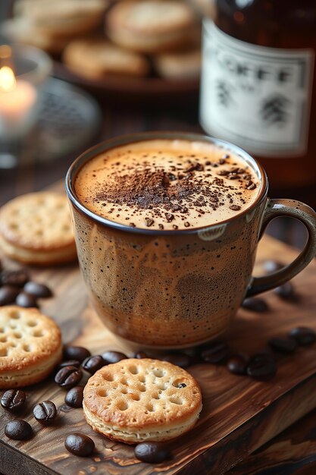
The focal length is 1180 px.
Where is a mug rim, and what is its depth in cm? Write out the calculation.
Location: (159, 136)
Edges: (65, 177), (265, 176)
Apparent size = √((265 - 65)² + (177 - 176)²) = 200 px
Actual size ≈ 8.9 cm
Depth = focal length · actual size / apparent size = 1180 · 8.9 / 200 = 52.5 cm
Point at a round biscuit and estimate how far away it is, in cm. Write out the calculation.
Location: (141, 401)
Edges: (83, 401), (200, 401)
Apparent size = 200 - 83 = 117 px
Actual size ≈ 4.7 cm
Depth = focal length · actual size / apparent size = 1180 · 4.7 / 117 = 47.4 cm
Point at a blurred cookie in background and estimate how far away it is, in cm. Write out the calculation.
Location: (103, 59)
Edges: (64, 52), (149, 67)
Apparent size = √((149 - 64)² + (67 - 52)²) = 86 px
Actual size ≈ 5.7 cm
Depth = focal length · actual size / apparent size = 1180 · 5.7 / 86 = 78.2 cm
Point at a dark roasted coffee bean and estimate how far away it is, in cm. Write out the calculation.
Location: (152, 452)
Edges: (134, 451), (170, 454)
Apparent size = √((170 - 134)² + (454 - 451)²) = 36 px
Actual size ≈ 1.4 cm
Depth = focal length · actual size / apparent size = 1180 · 1.4 / 36 = 45.9 cm
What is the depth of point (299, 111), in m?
0.649
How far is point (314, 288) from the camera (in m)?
0.568
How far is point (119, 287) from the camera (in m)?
0.490
